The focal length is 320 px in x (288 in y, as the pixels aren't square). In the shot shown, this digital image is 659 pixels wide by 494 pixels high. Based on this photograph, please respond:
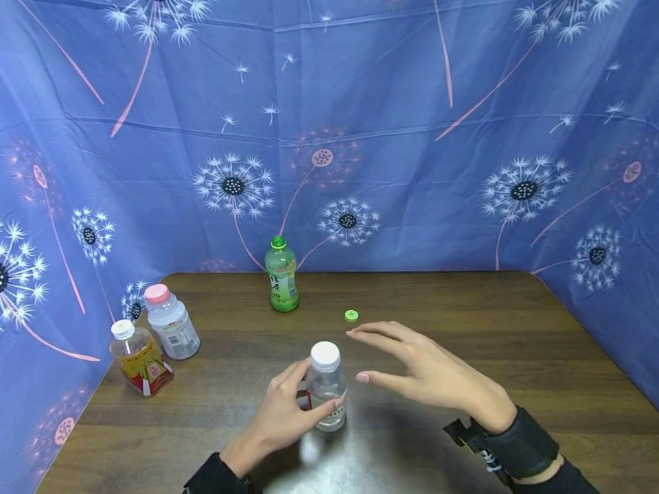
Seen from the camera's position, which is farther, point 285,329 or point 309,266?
point 309,266

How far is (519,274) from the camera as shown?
869mm

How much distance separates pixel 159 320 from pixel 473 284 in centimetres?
72.7

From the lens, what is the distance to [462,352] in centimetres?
66.3

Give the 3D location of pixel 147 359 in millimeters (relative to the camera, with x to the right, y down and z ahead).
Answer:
(-305, 208, 504)

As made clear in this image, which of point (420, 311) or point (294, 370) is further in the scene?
point (420, 311)

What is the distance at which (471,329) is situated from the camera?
71.3cm

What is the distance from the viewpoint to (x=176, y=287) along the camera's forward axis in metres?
0.781

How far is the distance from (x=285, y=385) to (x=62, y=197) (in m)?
0.541

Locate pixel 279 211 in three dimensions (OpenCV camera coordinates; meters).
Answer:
(-0.113, -0.089, 0.706)

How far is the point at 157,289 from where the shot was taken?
1.719ft

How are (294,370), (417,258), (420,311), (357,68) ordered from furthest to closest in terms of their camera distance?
(417,258)
(420,311)
(357,68)
(294,370)

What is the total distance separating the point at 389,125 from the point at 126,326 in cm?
58.1

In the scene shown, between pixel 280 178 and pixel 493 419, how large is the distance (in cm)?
54.0

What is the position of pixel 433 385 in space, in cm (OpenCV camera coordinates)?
(11.8, 17.5, 37.4)

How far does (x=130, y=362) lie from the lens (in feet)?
1.586

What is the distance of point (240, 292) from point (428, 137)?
564 mm

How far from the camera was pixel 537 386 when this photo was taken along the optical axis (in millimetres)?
609

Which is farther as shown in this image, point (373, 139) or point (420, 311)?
point (420, 311)

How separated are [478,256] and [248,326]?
594 millimetres

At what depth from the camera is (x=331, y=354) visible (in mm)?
418

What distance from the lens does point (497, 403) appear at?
0.368 m

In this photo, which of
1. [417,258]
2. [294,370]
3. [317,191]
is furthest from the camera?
[417,258]
